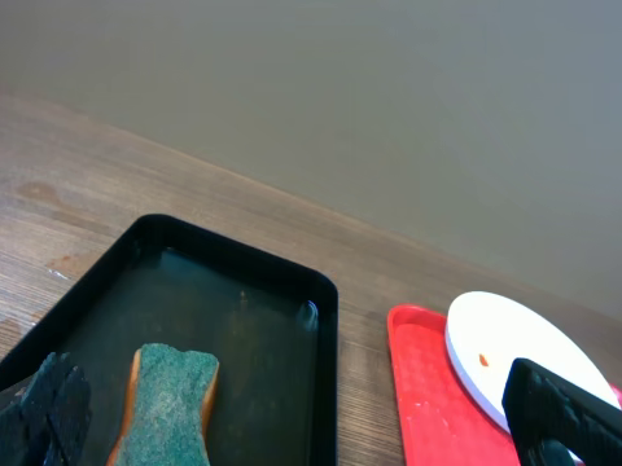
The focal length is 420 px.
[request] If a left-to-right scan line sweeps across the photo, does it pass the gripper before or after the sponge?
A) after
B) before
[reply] A
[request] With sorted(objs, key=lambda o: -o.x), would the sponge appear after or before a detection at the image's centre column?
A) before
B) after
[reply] B
